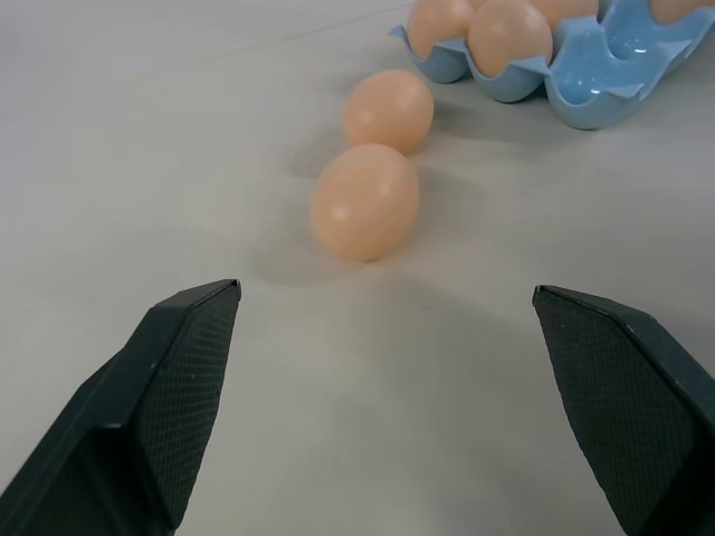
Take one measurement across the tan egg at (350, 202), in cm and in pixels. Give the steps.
Actual span ≈ 3.9 cm
Edge pixels: (313, 202), (418, 202)
Span in pixels = 418 − 313 = 105 px
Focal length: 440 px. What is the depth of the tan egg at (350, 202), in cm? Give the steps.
Distance = focal length × actual span ÷ span in pixels = 440 × 3.9 ÷ 105 = 16.3 cm
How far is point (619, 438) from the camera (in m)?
0.07
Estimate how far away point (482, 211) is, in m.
0.18
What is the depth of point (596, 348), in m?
0.08
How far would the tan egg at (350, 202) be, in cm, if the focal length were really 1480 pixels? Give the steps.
Distance = focal length × actual span ÷ span in pixels = 1480 × 3.9 ÷ 105 = 55.0 cm
